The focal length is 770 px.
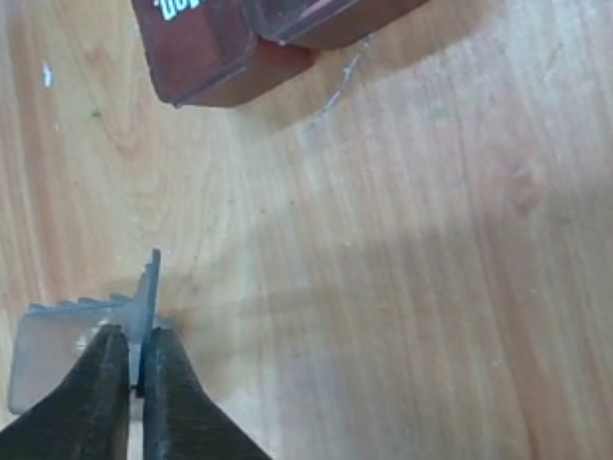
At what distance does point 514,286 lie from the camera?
0.143m

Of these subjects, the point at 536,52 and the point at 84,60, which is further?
the point at 84,60

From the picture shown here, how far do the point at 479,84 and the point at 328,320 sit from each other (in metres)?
0.056

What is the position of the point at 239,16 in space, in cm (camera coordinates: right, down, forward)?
(-1.3, -4.0, 14.7)

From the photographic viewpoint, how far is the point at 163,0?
158mm

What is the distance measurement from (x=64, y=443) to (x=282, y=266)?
90 mm

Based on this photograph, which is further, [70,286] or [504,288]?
[70,286]

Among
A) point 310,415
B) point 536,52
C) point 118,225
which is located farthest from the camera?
point 118,225

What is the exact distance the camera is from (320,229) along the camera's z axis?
0.166 meters

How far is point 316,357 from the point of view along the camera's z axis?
168 millimetres

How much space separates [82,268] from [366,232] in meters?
0.092

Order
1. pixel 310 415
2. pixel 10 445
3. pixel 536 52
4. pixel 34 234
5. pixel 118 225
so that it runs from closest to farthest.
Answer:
pixel 10 445
pixel 536 52
pixel 310 415
pixel 118 225
pixel 34 234

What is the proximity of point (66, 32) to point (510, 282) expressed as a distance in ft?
0.460

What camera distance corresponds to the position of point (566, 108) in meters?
0.137

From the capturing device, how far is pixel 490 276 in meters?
0.145

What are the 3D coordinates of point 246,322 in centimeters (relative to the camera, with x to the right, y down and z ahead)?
(-1.4, 2.1, 17.9)

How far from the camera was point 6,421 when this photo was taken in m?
0.237

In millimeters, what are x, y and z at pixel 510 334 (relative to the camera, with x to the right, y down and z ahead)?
(35, 19, 144)

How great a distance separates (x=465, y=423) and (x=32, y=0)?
167mm

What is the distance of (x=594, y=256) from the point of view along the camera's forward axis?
13.6cm

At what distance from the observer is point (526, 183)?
5.57 inches

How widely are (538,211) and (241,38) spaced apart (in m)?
0.061
